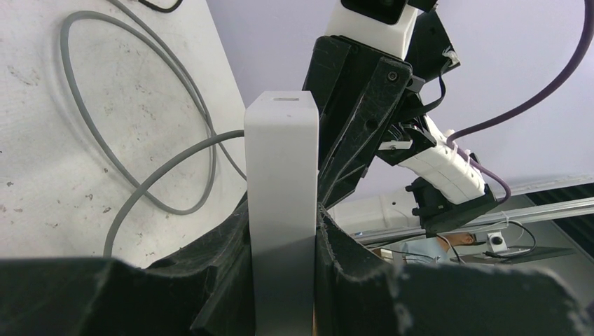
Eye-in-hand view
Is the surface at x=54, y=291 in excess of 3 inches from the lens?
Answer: No.
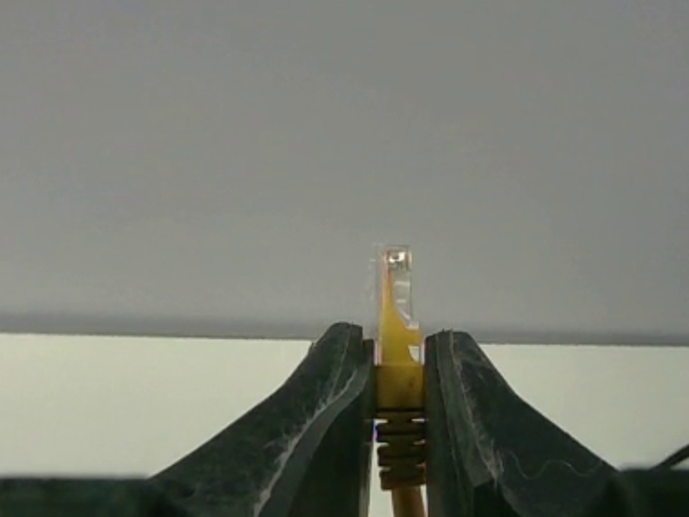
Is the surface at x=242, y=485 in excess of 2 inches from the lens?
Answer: Yes.
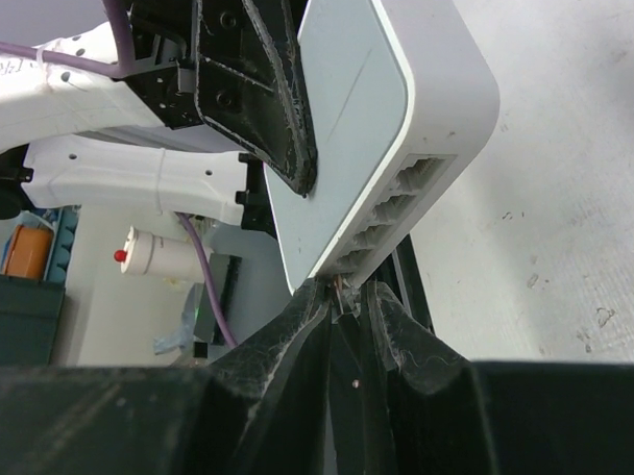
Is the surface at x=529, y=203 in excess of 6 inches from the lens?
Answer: Yes.
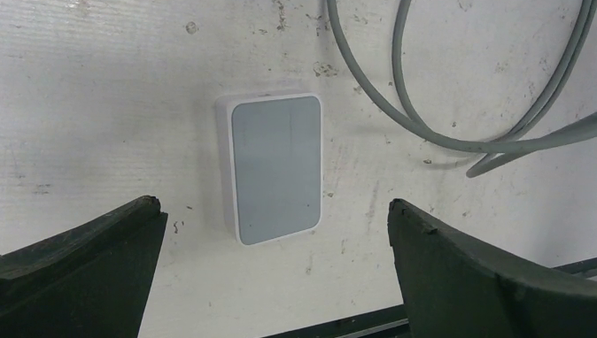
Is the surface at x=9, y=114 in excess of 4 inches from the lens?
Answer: Yes.
